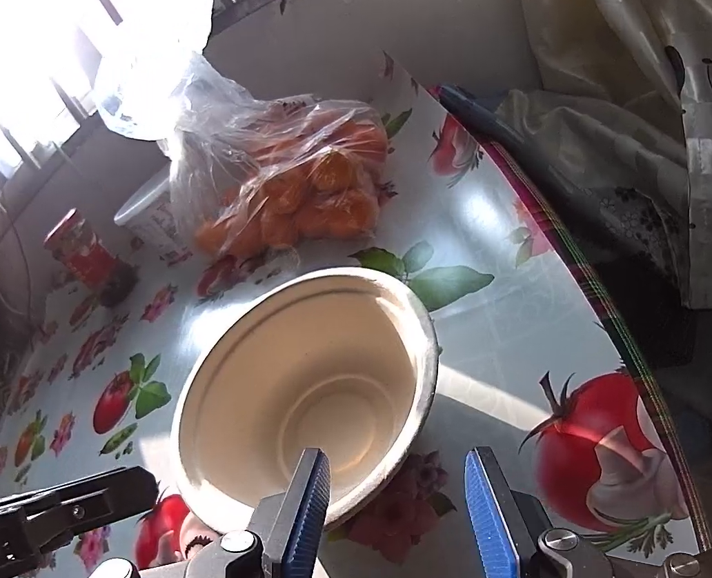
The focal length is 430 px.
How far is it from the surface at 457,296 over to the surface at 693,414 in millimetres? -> about 344 mm
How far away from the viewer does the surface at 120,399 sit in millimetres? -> about 341 mm
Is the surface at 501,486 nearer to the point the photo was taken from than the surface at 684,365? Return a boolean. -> true
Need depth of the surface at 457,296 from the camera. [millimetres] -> about 232 mm
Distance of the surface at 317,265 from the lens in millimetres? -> about 326 mm
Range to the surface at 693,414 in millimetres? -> about 336 mm
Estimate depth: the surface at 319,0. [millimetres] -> about 440 mm
